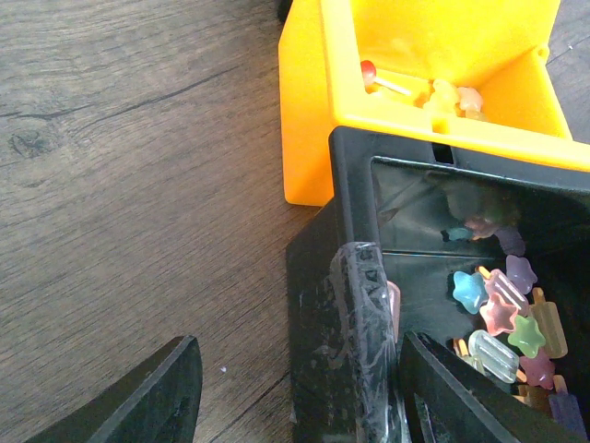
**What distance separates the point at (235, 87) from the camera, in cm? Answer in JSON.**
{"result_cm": 18.9}

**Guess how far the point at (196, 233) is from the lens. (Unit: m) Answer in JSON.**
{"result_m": 0.155}

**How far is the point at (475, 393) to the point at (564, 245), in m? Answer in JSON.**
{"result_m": 0.164}

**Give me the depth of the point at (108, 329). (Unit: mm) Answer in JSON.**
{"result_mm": 131}

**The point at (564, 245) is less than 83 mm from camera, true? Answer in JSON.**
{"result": false}

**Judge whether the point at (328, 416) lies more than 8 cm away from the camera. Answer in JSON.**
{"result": true}

